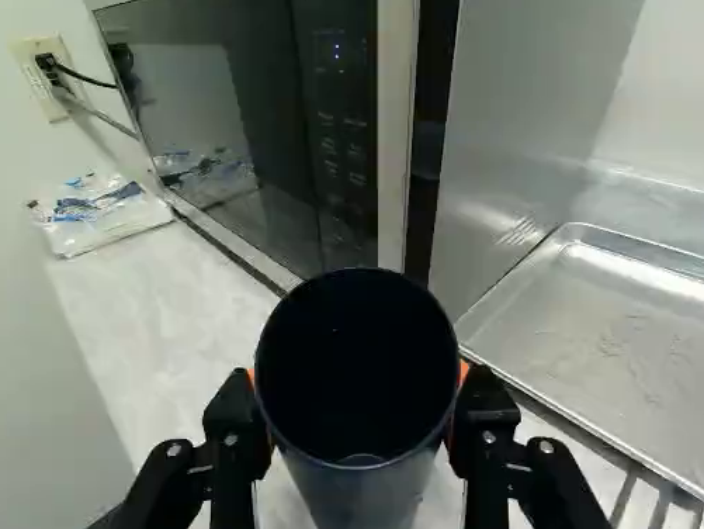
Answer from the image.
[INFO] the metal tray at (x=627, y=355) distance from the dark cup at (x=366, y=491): 33.1 centimeters
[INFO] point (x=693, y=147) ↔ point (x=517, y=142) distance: 32.7 centimeters
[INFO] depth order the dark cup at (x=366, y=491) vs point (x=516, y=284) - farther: point (x=516, y=284)
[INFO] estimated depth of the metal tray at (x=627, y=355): 31.1 centimeters
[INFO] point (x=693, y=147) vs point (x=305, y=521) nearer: point (x=305, y=521)
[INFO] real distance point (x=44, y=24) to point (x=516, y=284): 75.0 centimeters
